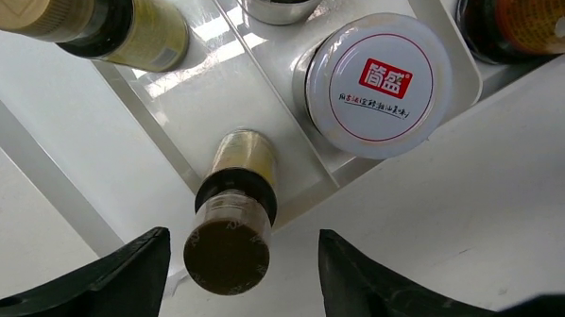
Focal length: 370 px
sideways move needed to align with the jar at (372, 88)? Measure in inches.
2.1 inches to the right
To grab the white ribbed plastic tray at (231, 83), do I steer left or right?
left
Is the white ribbed plastic tray at (231, 83) beyond where the jaws end up after a 8.6 inches advance along their pointing direction? (Y/N)
N
In the direction the gripper is pointing, how far off is the jar at (372, 88)? Measure in inches.
2.1 inches
